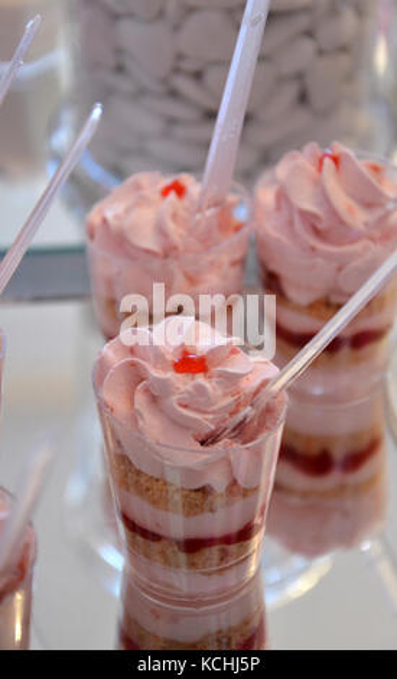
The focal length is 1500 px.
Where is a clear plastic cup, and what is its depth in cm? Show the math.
Location: (189, 504)
Endpoints: (94, 372), (250, 577)
Span in the image = sqrt((250 - 94)^2 + (577 - 372)^2) = 258 px
True span ≈ 7.1 cm
Distance from the camera = focal length * true span / span in the image = 1500 * 7.1 / 258 = 41.3 cm
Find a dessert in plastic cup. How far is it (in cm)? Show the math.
Location: (172, 464)
Endpoints: (172, 317), (204, 594)
Span in the image = sqrt((204 - 172)^2 + (594 - 317)^2) = 279 px
True span ≈ 7.7 cm
Distance from the camera = focal length * true span / span in the image = 1500 * 7.7 / 279 = 41.4 cm
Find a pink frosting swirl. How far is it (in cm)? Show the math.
Location: (185, 399)
Endpoints: (107, 344), (260, 451)
Span in the image = sqrt((260 - 107)^2 + (451 - 344)^2) = 187 px
True span ≈ 5.1 cm
Distance from the camera = focal length * true span / span in the image = 1500 * 5.1 / 187 = 40.9 cm
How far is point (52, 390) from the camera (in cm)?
53.3
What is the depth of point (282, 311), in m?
0.51
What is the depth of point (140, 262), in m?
0.49
